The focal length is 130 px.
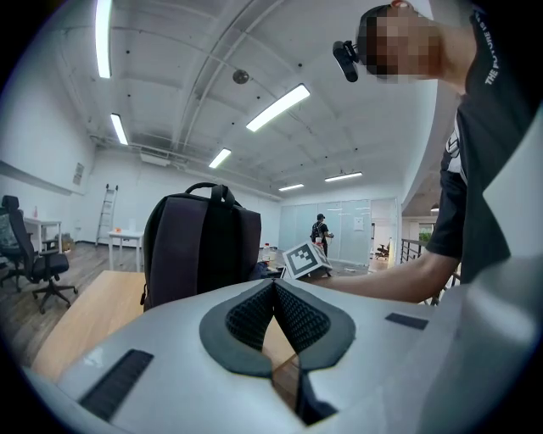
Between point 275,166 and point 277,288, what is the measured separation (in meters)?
5.460

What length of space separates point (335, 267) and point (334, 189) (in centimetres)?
308.5

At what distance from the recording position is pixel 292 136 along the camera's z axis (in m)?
3.314

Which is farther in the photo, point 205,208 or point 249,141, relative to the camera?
point 249,141

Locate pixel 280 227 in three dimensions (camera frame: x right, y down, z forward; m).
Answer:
(0.396, 0.540, 6.395)

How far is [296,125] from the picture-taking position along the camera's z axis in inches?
114.27

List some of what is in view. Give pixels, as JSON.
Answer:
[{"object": "backpack", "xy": [199, 253]}]

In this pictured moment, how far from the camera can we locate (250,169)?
521.6cm

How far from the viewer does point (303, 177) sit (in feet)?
18.384

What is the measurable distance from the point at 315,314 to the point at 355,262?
534.5 centimetres

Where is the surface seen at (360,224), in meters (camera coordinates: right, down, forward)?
(3.256, 0.275, 4.245)

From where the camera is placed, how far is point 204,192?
4266 millimetres

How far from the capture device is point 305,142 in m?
3.547

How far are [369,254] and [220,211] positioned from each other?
5.331 m

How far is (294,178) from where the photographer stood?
5.792 meters

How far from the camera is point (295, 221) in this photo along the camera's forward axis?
595.1 cm

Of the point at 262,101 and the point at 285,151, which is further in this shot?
the point at 285,151

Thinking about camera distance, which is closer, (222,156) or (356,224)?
(222,156)
